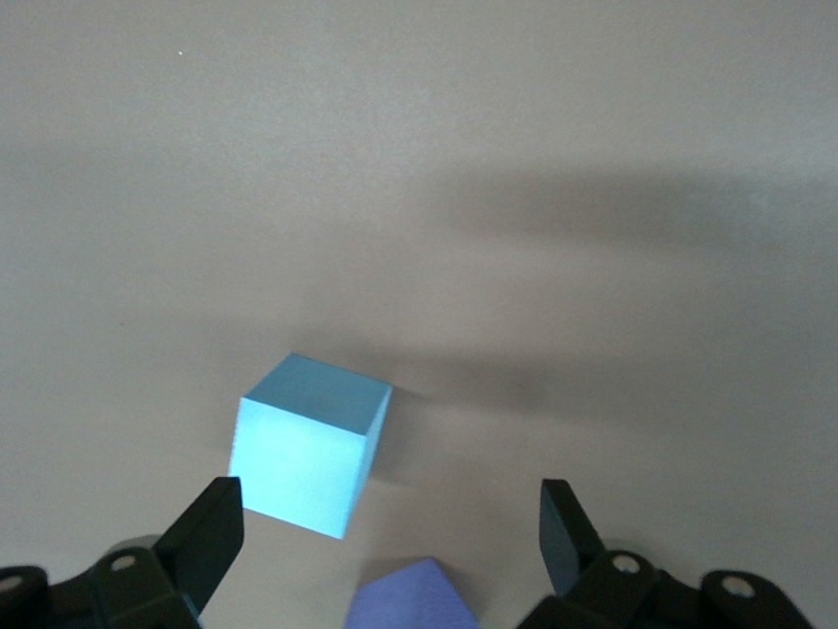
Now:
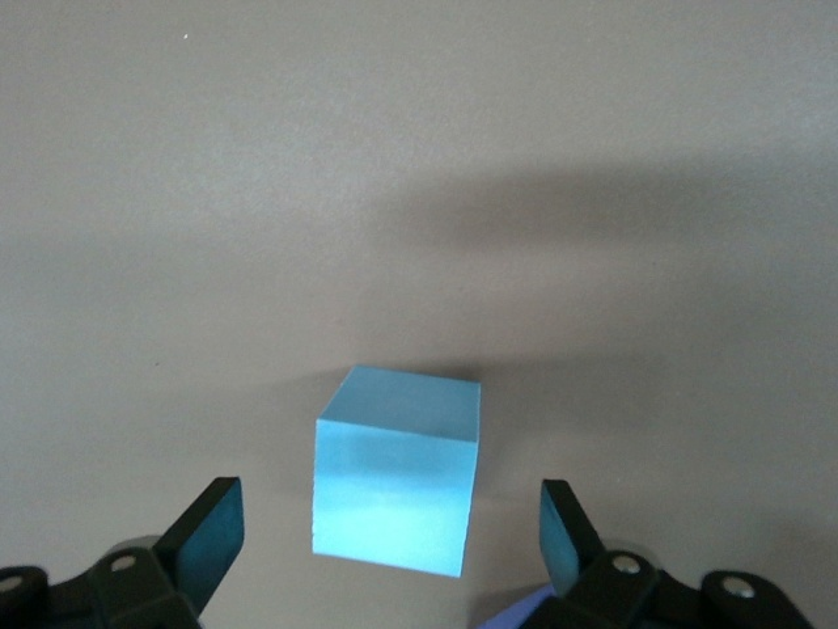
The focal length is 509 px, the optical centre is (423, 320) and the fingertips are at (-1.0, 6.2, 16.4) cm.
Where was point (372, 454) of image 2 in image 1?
[284, 433]
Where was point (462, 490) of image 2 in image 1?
[348, 472]
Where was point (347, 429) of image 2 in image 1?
[266, 409]
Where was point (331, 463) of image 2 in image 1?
[250, 434]
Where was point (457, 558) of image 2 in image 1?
[341, 524]
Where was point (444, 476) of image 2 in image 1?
[336, 458]
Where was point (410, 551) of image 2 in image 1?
[305, 513]
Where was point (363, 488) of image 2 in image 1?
[273, 458]
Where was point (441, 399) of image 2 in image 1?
[353, 393]
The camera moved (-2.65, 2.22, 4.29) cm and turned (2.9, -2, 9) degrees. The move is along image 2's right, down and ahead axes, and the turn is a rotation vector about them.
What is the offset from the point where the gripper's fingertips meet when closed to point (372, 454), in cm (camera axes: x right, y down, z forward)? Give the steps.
Same point in image 1: (284, 433)
Lens distortion: small
Without the rotation = (284, 433) rotated by (-2.9, 2, -9) degrees = (323, 478)
Shift in x = 323 − 372 = -49 px
Pixels from centre = 323 − 423 = -100 px
Depth = (focal length × move right − pixels from centre × move ahead) / shift = (509 × (-2.65) − (-100) × 4.29) / (-49) = (-1348.85 − (-429)) / (-49) = -919.85 / (-49) = 18.8 cm
Right of the camera = (x − centre x) × depth / focal length = (372 − 423) × 18.8 / 509 = -1.9 cm
Down from the camera = (y − centre y) × depth / focal length = (454 − 320) × 18.8 / 509 = 4.9 cm
From the fingertips = (right, down, depth) − fingertips = (-1.9, 4.9, 18.8) − (-1.0, 6.2, 16.4) = (-0.9, -1.3, 2.4) cm
Is that point where the fingertips would close? no
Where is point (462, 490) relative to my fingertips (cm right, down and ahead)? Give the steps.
Same point in image 1: (348, 472)
Lens distortion: small
Without the rotation = (348, 472) rotated by (-2.9, 2, -9) degrees = (392, 508)
Shift in x = 392 − 462 = -70 px
Pixels from centre = 392 − 423 = -31 px
Depth = (focal length × move right − pixels from centre × move ahead) / shift = (509 × (-2.65) − (-31) × 4.29) / (-70) = (-1348.85 − (-132.99)) / (-70) = -1215.86 / (-70) = 17.4 cm
Right of the camera = (x − centre x) × depth / focal length = (462 − 423) × 17.4 / 509 = 1.3 cm
Down from the camera = (y − centre y) × depth / focal length = (490 − 320) × 17.4 / 509 = 5.8 cm
From the fingertips = (right, down, depth) − fingertips = (1.3, 5.8, 17.4) − (-1.0, 6.2, 16.4) = (2.3, -0.4, 1.0) cm
Is that point where the fingertips would close? maybe
